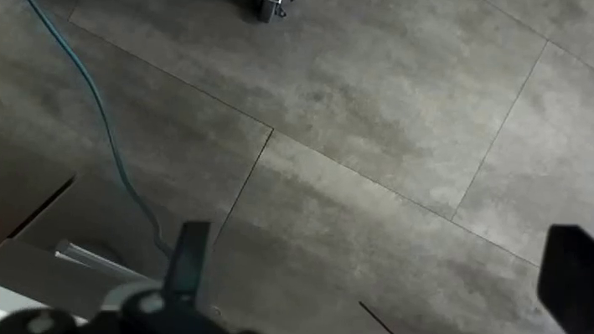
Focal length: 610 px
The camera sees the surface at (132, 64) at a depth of 1.37 m.
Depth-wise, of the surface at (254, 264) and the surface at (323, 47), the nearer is the surface at (254, 264).
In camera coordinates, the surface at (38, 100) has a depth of 1.33 m.
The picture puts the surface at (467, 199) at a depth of 1.57 m.
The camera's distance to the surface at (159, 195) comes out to 1.40 m.
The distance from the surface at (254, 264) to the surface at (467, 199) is 0.62 m.
